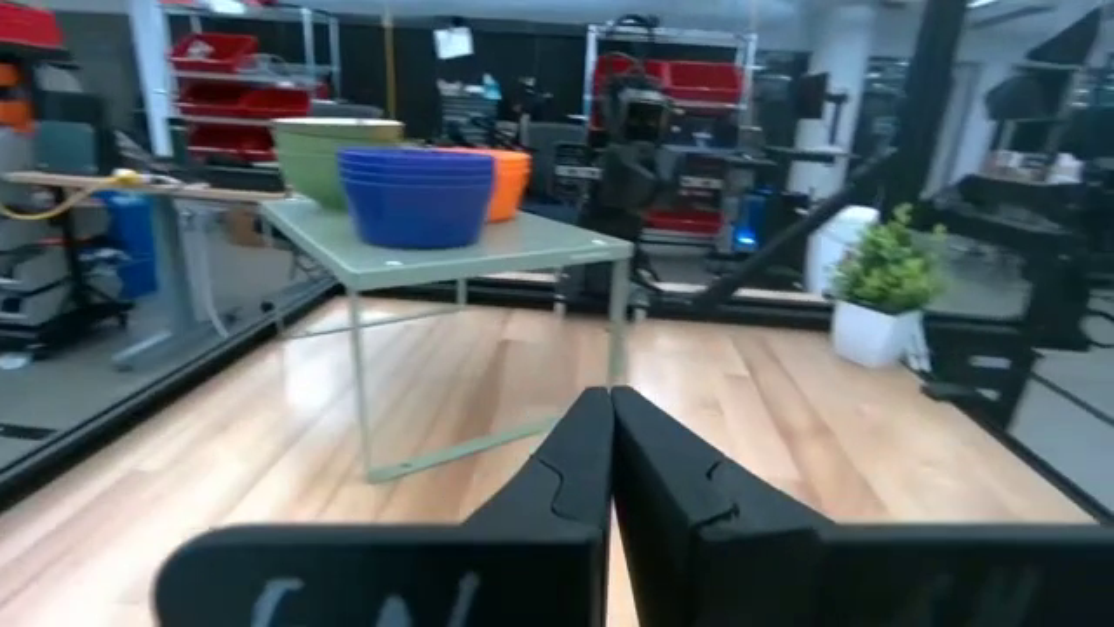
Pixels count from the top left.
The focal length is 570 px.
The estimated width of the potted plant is 9.9 centimetres.
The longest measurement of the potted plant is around 14.9 centimetres.
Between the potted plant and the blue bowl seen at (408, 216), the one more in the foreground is the blue bowl.
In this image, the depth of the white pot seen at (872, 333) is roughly 62.1 centimetres.
